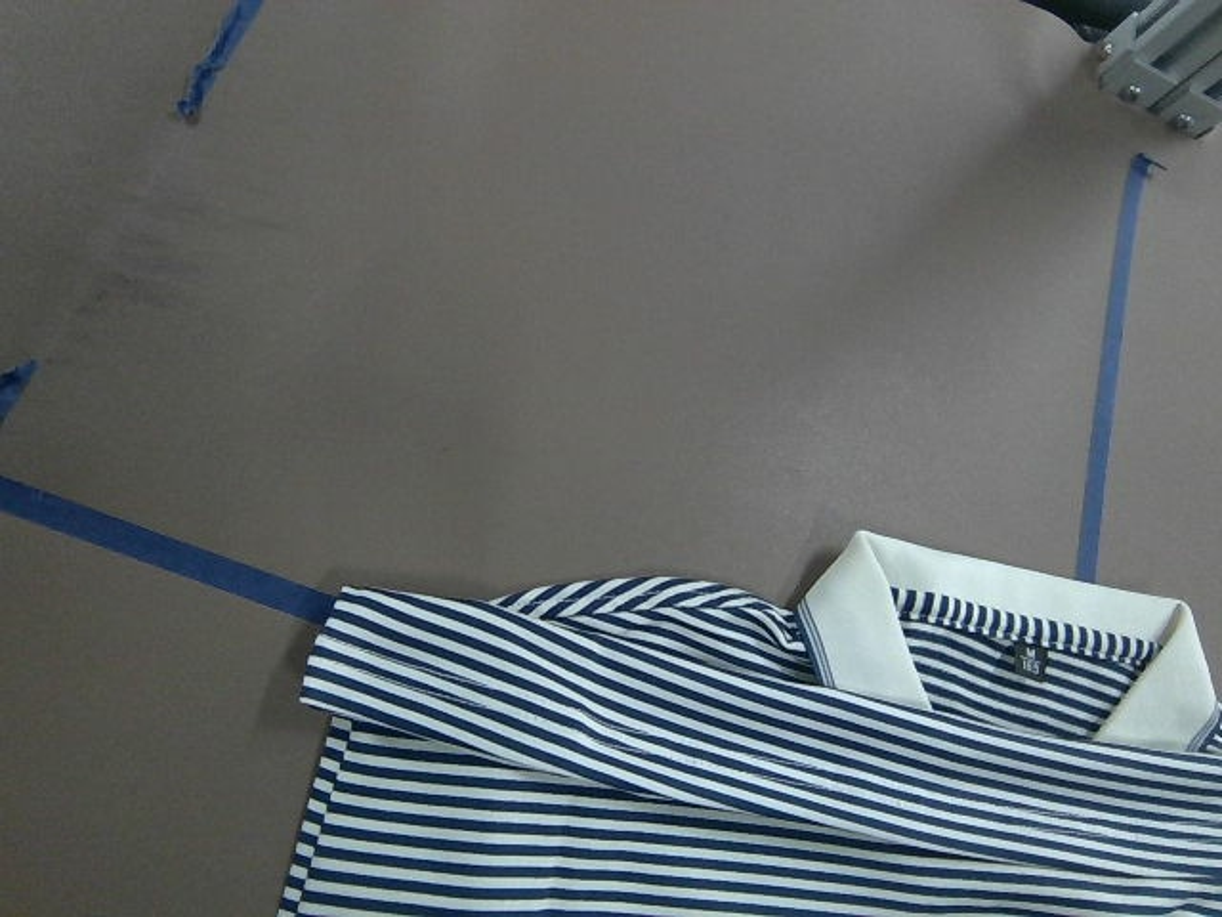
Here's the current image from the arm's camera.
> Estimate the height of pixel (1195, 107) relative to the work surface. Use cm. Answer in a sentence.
It's 1.7 cm up.
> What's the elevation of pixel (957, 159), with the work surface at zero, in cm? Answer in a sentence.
Its height is 0.0 cm.
